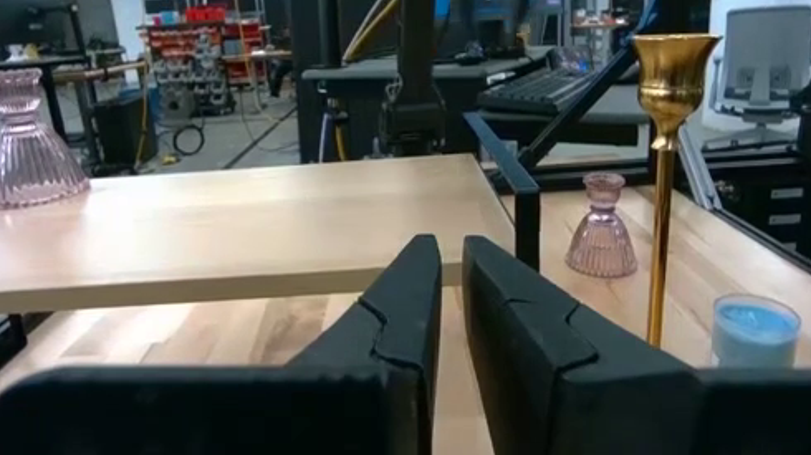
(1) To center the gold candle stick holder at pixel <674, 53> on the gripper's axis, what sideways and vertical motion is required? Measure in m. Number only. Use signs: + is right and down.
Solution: +0.109, -0.021
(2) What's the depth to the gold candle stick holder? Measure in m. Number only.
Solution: 0.235
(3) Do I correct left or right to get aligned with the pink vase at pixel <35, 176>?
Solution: left
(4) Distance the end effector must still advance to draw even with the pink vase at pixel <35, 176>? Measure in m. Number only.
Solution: 0.260
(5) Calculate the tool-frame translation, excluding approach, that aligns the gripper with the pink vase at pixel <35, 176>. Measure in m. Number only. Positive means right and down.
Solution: -0.276, +0.084
